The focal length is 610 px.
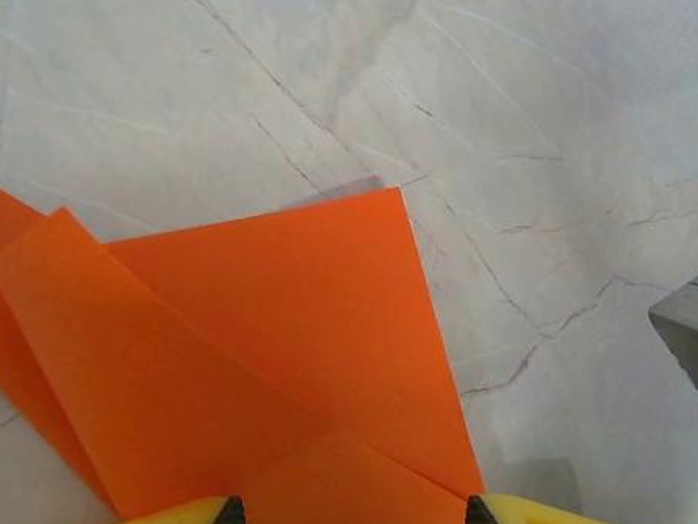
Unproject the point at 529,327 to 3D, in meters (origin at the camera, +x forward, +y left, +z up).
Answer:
(0.142, -0.042, -0.015)

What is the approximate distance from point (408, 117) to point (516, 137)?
0.03m

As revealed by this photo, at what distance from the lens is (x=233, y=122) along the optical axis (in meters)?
0.10

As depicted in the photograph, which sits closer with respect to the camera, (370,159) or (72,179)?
(72,179)

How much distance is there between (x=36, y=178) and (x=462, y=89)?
9.0 centimetres

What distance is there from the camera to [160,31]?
97mm

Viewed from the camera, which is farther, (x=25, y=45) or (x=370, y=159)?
(x=370, y=159)

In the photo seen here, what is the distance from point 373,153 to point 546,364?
6.7 centimetres

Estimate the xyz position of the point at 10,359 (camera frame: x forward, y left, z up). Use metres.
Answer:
(0.079, 0.044, -0.013)

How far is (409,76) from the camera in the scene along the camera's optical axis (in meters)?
0.13

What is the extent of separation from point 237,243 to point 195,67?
2.9cm

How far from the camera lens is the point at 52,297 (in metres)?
0.08

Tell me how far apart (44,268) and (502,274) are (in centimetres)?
9.5

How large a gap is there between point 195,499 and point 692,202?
0.18m

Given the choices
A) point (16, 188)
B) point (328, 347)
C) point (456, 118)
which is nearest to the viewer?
point (16, 188)

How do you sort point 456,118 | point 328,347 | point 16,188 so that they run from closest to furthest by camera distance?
point 16,188, point 328,347, point 456,118

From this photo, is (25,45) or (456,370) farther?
(456,370)

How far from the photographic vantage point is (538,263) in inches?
5.77

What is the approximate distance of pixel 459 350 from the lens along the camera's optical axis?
12.8 centimetres

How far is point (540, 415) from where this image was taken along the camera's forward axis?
142 mm

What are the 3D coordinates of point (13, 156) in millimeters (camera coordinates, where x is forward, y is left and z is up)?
(83, 45, 14)

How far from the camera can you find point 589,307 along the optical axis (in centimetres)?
15.8

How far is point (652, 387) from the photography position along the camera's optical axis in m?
0.17
